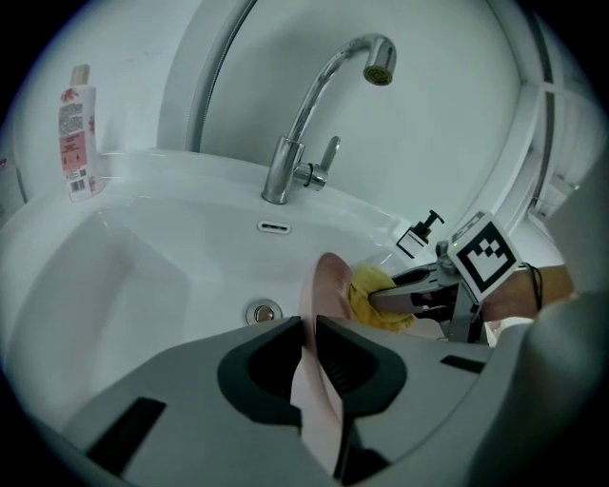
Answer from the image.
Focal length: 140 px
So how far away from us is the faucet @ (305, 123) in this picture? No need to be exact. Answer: approx. 17 centimetres
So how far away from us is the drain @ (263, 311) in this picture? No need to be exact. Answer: approx. 23 centimetres
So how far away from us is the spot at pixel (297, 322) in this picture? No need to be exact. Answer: approx. 10 centimetres
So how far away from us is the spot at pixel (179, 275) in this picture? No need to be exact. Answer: approx. 20 centimetres
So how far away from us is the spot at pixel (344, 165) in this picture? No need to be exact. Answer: approx. 42 centimetres
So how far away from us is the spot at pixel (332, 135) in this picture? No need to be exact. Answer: approx. 35 centimetres
